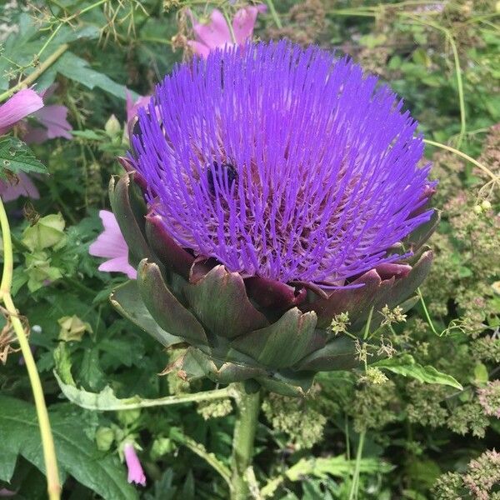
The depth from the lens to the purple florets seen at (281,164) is 35.6 centimeters.
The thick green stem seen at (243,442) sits 41.5 centimeters from the camera.
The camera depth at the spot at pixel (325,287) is 34.0 centimeters.
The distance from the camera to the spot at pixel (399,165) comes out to 35.8 centimeters.
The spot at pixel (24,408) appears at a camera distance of 40.3 centimeters.
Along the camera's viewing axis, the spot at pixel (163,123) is 36.3 centimeters out.
